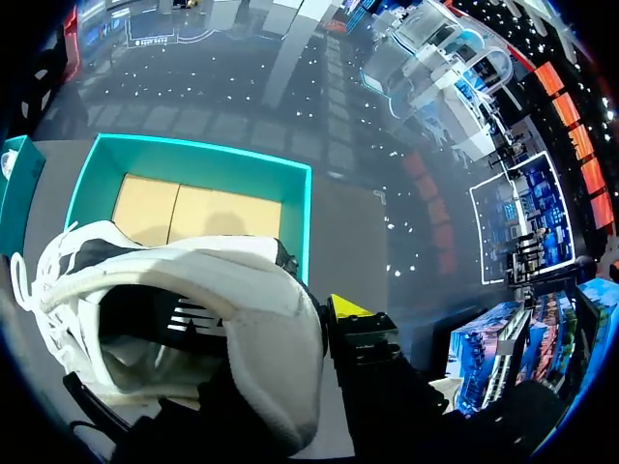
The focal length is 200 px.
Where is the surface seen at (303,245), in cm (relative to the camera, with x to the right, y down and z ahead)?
(-1.4, 2.8, 26.2)

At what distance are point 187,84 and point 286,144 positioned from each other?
13.93 inches

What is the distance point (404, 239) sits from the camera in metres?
0.544

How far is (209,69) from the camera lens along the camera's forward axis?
0.428m

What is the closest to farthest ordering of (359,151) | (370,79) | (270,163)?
(270,163), (359,151), (370,79)

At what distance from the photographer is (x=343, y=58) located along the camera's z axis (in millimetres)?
734

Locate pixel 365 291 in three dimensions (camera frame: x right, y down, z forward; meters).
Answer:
(0.117, 0.157, 0.443)

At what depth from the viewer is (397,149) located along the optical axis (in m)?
0.656

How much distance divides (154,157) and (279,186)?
0.735 ft

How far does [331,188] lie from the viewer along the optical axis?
0.480 meters

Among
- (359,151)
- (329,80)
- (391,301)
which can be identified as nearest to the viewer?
(391,301)

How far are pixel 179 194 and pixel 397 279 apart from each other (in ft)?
1.797

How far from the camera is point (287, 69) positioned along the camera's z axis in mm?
549

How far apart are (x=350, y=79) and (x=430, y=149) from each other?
18.63 inches

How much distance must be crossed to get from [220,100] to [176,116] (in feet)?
0.399

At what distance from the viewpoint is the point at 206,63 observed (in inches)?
16.88

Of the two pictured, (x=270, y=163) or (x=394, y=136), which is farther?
(x=394, y=136)

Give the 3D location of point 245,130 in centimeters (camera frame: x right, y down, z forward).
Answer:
(-16.0, -21.5, 42.6)

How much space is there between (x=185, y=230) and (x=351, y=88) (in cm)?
73.4

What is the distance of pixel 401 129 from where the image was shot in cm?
71.9

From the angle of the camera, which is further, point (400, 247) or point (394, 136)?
point (394, 136)

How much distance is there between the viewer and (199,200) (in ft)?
1.121

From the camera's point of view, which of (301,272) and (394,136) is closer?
(301,272)
